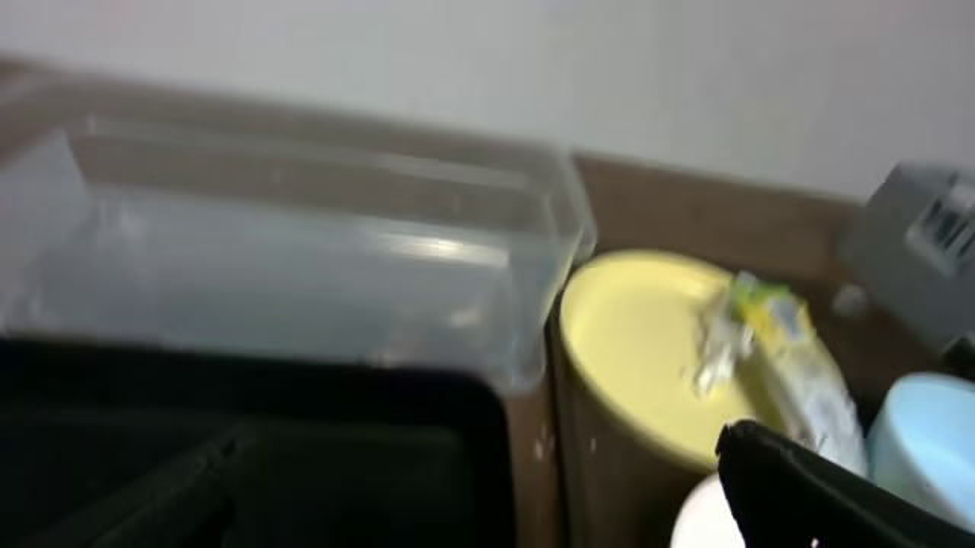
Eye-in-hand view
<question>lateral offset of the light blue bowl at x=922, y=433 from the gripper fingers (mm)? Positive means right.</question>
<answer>+262</answer>
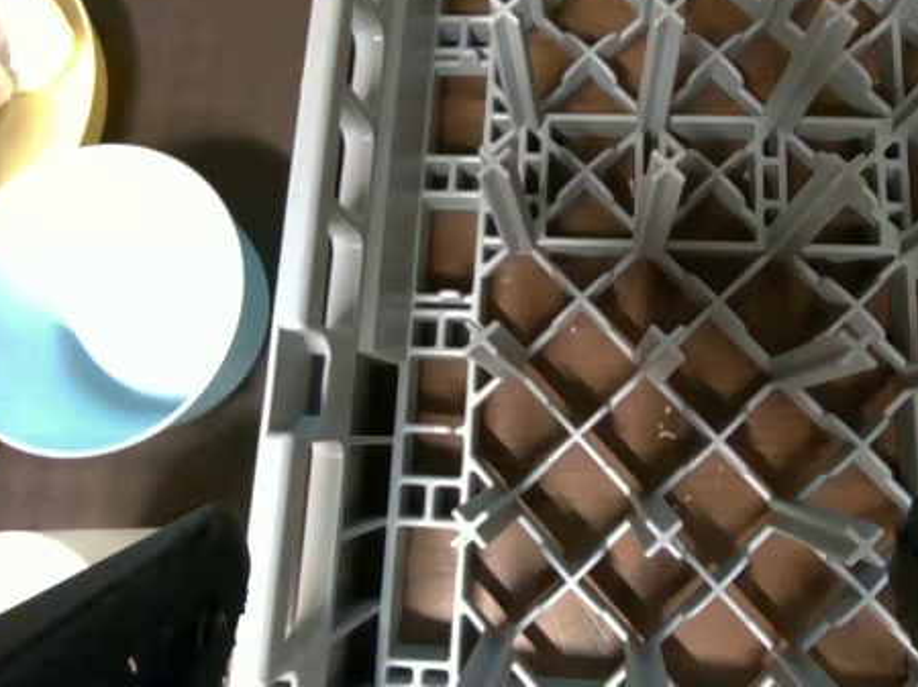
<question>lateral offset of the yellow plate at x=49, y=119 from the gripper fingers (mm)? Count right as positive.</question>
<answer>-240</answer>
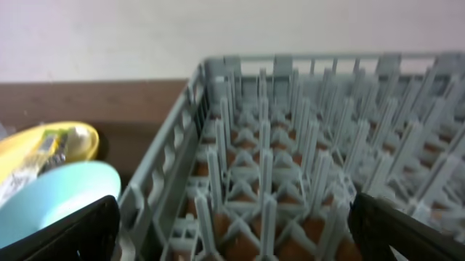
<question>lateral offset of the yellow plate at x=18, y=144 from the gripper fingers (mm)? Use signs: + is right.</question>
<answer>-348</answer>
